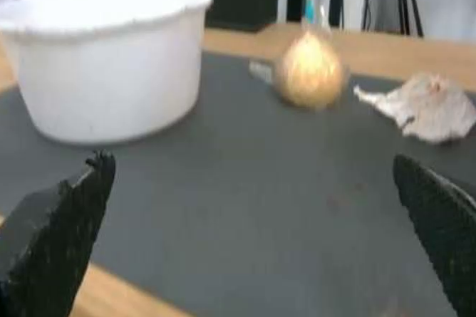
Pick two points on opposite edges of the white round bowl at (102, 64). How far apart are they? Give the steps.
Physical size ≈ 18.2 cm
Edges: (11, 64), (199, 64)
Size in pixels = 199 - 11 = 188 px
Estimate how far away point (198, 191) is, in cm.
29.1
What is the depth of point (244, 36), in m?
0.685
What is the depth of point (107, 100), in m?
0.320
